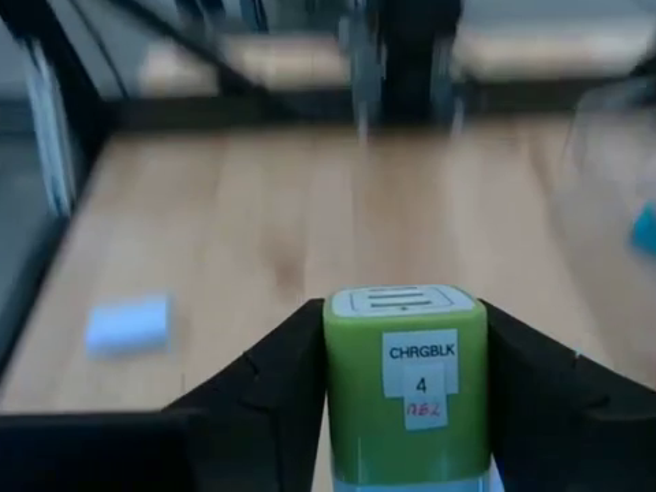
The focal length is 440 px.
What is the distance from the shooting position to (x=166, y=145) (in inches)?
20.56

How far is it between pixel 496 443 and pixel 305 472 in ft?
0.12

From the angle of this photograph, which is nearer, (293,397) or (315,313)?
(293,397)

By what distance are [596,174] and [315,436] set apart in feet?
1.53

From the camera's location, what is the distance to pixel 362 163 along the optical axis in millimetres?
478

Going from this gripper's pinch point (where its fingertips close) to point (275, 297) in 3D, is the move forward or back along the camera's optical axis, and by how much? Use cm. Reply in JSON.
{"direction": "forward", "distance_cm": 28.1}

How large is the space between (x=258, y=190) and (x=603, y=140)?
38.2 centimetres

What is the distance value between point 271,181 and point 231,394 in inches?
16.67

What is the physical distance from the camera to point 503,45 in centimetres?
58.8

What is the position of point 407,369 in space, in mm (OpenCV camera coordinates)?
(15, 23, 82)

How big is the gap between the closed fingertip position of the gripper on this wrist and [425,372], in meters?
0.03

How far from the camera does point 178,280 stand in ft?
1.34

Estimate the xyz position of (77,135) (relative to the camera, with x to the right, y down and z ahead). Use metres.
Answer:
(-0.276, -0.122, 0.508)

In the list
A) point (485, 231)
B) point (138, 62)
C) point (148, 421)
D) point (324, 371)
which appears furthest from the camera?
point (138, 62)

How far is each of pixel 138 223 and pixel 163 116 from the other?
152 millimetres

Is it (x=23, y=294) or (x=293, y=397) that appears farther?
(x=23, y=294)

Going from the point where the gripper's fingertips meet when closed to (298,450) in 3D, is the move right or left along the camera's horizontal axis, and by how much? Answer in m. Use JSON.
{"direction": "left", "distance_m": 0.023}

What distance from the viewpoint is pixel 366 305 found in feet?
0.30

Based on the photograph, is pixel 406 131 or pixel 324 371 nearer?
pixel 324 371

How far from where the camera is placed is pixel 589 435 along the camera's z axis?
5.4cm

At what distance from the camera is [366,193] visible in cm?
45.2

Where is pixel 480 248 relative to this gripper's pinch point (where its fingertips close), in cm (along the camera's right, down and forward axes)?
(12.2, -1.6, 29.2)

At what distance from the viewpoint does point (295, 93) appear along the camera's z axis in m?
0.52

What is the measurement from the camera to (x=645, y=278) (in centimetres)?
36.4

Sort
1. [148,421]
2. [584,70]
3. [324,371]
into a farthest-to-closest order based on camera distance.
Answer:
[584,70]
[324,371]
[148,421]

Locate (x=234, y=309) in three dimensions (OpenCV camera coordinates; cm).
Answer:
(-7.9, 5.4, 38.6)

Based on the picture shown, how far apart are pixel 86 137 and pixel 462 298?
54.2cm
